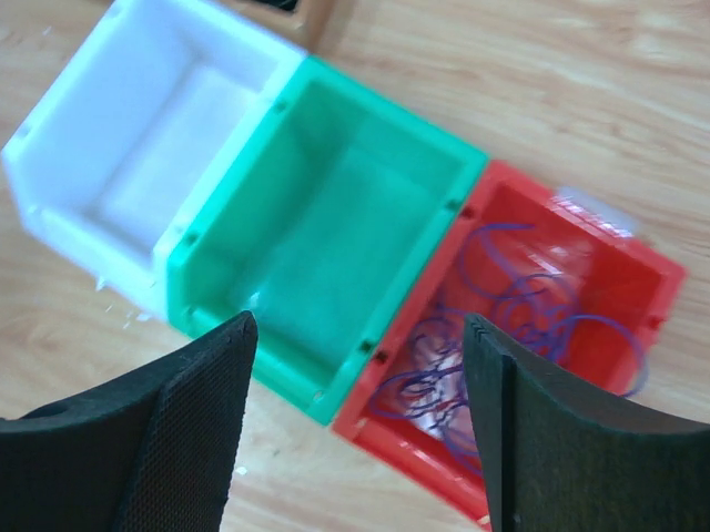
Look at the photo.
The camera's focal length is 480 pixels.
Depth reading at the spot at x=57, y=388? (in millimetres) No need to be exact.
The estimated depth of the spot at x=57, y=388 from the camera is 340 mm.
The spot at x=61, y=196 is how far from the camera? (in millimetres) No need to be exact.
The distance between the lens and the spot at x=61, y=196 is 323 mm.
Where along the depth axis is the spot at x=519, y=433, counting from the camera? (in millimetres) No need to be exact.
From the viewpoint of this photo, the spot at x=519, y=433 is 88 mm away.
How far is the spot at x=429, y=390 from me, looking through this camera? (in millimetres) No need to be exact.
The spot at x=429, y=390 sits 314 mm from the camera.
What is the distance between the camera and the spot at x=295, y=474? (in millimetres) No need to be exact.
The spot at x=295, y=474 lies at roughly 317 mm from the camera.
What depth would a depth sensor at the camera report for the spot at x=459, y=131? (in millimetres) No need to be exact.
The range from the camera to the spot at x=459, y=131 is 341 mm.
